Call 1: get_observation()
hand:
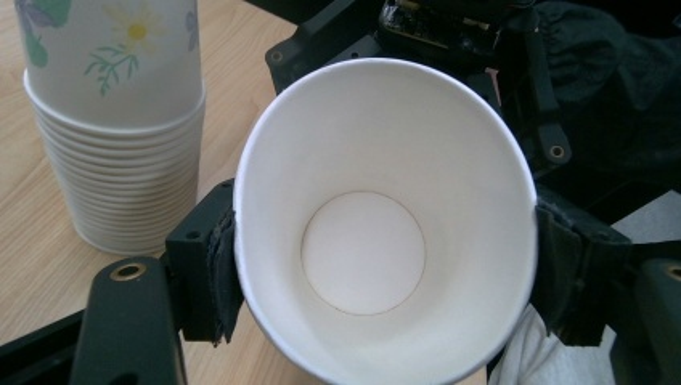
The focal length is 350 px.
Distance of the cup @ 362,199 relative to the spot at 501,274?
2.4 in.
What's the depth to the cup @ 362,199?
5.3 in.
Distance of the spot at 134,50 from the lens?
4.9 in.
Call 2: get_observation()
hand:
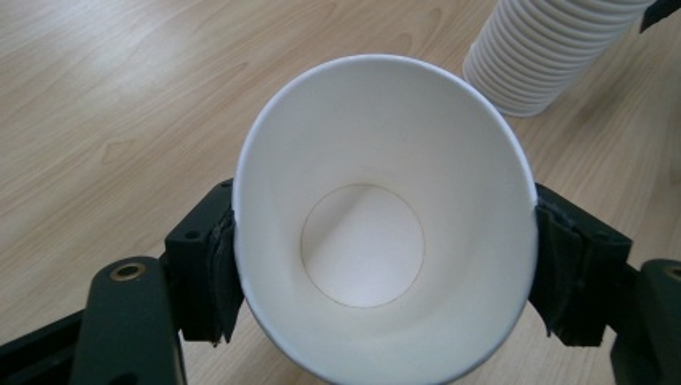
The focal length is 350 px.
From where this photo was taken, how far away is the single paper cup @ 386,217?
5.5 in.
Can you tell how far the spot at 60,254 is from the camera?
6.7 in.
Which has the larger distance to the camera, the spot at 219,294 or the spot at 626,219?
The spot at 626,219.
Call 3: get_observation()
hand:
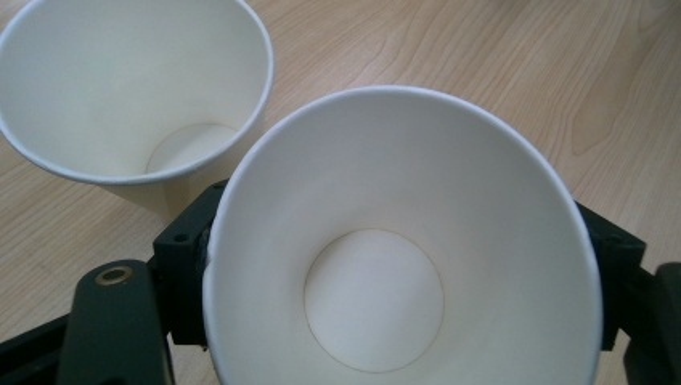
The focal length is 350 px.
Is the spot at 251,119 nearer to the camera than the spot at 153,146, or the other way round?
The spot at 251,119.
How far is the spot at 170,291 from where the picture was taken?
2.7 in.
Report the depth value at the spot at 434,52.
8.3 in.
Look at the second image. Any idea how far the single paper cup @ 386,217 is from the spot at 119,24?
9.3 in.
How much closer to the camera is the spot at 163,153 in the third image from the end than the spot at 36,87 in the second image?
1.8 in.
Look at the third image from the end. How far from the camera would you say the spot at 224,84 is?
13.8 in.
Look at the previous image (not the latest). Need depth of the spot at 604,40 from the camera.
7.8 in.
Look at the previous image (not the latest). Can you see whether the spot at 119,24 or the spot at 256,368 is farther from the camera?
The spot at 119,24.
